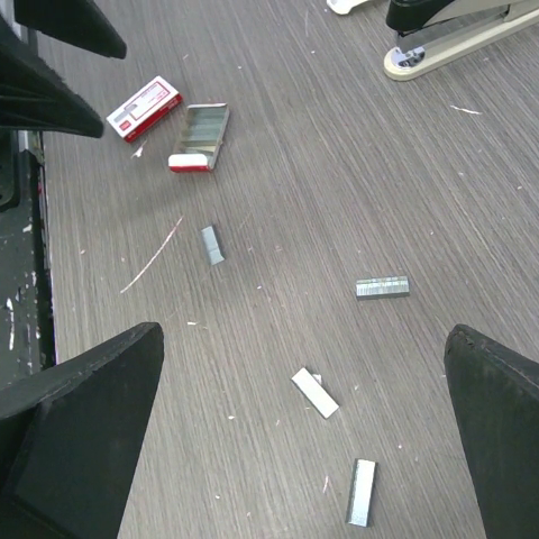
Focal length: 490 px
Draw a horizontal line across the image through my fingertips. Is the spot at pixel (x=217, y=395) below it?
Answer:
Yes.
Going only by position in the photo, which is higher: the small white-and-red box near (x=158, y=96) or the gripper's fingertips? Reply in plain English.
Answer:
In the photo, the small white-and-red box near (x=158, y=96) appears higher than the gripper's fingertips.
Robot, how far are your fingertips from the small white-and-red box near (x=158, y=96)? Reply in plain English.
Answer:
The gap between the jaw tips and the small white-and-red box near (x=158, y=96) is about 39.1cm.
